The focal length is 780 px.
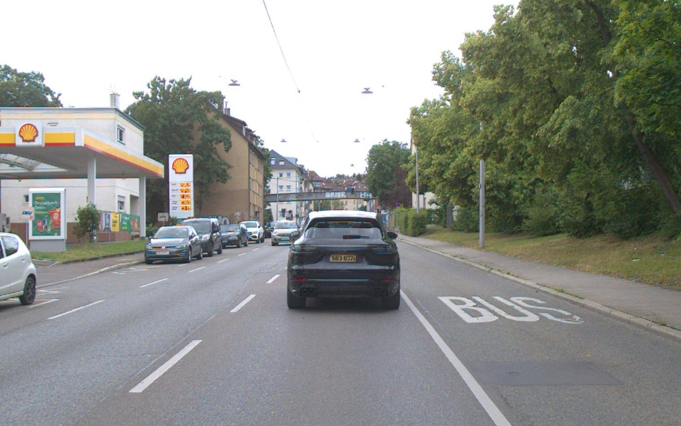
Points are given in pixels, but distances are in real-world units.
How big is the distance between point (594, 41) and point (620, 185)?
4560 mm

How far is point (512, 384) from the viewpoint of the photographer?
737 centimetres

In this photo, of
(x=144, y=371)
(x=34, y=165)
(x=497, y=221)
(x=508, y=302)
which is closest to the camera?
(x=144, y=371)

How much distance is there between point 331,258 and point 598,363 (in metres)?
5.17

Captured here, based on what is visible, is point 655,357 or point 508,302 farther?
point 508,302

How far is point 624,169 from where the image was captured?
81.3ft

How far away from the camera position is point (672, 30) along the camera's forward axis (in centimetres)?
1621

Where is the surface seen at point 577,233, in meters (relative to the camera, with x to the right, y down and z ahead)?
(9.31, 0.76, 30.24)

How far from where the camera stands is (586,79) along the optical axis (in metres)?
24.7

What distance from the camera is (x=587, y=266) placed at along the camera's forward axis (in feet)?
68.8

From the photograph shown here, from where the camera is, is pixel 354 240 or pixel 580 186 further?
pixel 580 186

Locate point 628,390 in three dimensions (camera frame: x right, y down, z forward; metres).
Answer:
(2.62, 1.54, 7.01)

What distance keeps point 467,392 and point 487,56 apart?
21.3m

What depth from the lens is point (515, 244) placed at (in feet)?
112

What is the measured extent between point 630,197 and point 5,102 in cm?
6305

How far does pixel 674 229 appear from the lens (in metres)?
22.6

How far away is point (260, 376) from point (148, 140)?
75.5 meters

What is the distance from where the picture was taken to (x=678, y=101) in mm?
14528

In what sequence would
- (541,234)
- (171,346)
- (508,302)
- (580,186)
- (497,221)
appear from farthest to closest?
(497,221) → (541,234) → (580,186) → (508,302) → (171,346)

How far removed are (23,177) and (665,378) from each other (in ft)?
169

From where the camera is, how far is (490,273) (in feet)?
73.7

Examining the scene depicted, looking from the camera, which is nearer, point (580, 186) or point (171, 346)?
point (171, 346)

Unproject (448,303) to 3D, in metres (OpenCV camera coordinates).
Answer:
(2.04, 1.62, 14.62)
